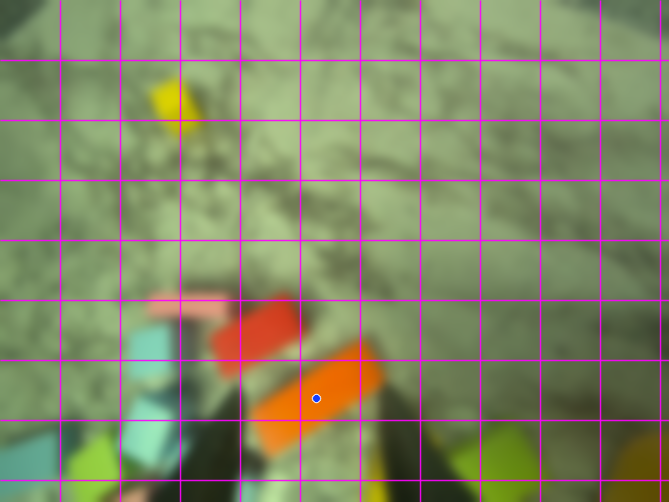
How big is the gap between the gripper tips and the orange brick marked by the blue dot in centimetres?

around 10.2cm

